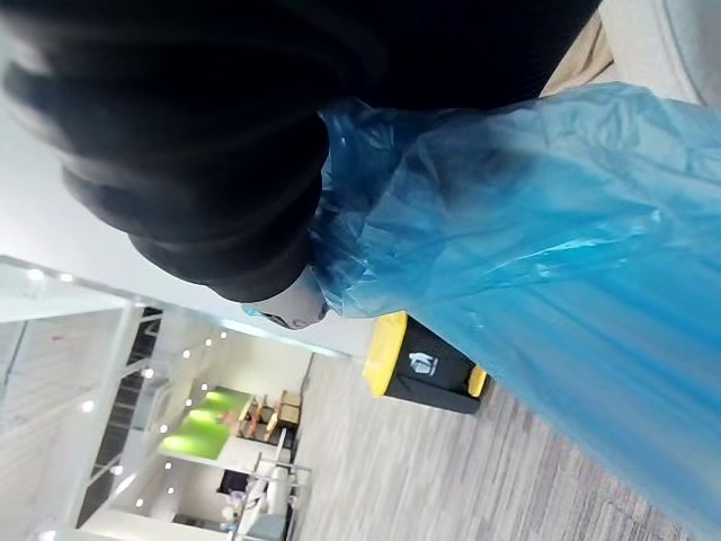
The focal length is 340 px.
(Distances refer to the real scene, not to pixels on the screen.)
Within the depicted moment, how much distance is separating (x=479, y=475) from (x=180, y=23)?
4.178ft

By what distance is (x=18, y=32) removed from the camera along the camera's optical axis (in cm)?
10.2

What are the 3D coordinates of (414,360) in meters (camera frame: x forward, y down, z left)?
(1.243, 0.282, -0.230)

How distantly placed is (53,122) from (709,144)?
0.266m

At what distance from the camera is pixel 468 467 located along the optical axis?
3.700ft

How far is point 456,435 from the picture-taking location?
1250 mm

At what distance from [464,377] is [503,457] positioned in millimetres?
313

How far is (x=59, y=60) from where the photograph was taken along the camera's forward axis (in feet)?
0.358

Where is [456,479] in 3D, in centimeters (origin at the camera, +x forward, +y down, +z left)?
(116.7, 67.6, -36.3)

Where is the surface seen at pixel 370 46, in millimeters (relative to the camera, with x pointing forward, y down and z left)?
(123, -85, -7)

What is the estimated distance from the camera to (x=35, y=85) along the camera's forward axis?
0.116m

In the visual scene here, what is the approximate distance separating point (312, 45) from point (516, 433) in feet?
3.725

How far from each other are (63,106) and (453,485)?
1.376 m

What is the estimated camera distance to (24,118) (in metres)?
0.124

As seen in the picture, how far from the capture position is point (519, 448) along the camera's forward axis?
3.182 feet

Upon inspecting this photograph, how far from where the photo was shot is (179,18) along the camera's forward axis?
10.4 cm

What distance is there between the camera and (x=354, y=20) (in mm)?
114
